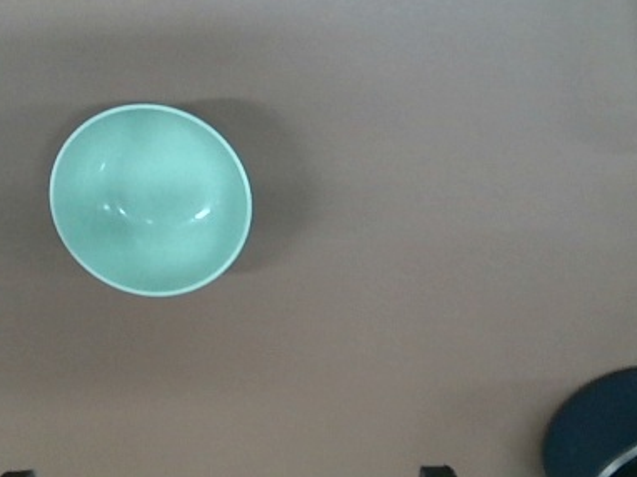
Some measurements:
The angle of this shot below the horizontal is 68 deg.
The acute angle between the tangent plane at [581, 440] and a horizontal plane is 89 deg.
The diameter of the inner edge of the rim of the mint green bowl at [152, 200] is 12.5 cm.
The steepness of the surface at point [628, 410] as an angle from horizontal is 87 deg.
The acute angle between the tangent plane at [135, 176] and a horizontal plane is 13 deg.
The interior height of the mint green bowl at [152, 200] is 3.9 cm.
